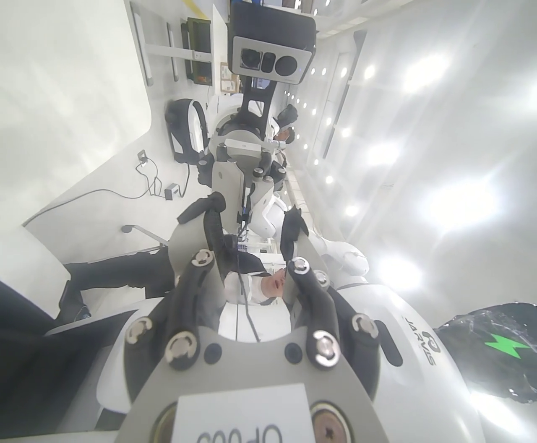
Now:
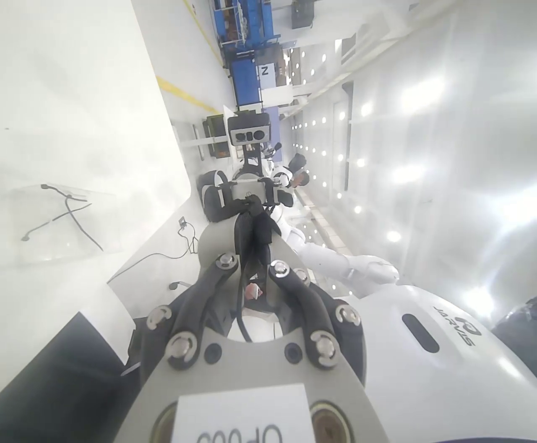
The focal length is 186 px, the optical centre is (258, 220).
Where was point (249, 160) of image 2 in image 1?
[250, 104]
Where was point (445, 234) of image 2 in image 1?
[393, 217]
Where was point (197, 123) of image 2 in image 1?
[174, 24]
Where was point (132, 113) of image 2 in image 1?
out of view
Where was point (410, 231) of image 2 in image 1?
[367, 209]
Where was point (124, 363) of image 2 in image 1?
[53, 317]
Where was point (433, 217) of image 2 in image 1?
[389, 200]
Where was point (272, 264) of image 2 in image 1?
moved
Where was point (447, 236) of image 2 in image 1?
[394, 219]
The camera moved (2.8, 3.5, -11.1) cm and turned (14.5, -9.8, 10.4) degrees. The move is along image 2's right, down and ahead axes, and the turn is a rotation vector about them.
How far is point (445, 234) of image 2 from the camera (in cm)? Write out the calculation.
Match in image 1: (393, 217)
Lens distortion: small
Without the rotation = (393, 217) rotated by (-14.5, 9.8, -10.4) degrees = (452, 236)
Disparity in x = 452 - 445 = 7 px, too small to triangulate
Depth by eye ≈ 373.0 cm
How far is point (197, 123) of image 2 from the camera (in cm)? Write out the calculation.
Match in image 1: (174, 24)
Lens distortion: small
Without the rotation = (174, 24) rotated by (-14.5, 9.8, -10.4) degrees = (199, 122)
Disparity in x = 199 - 197 = 2 px, too small to triangulate
Depth by eye ≈ 266.5 cm
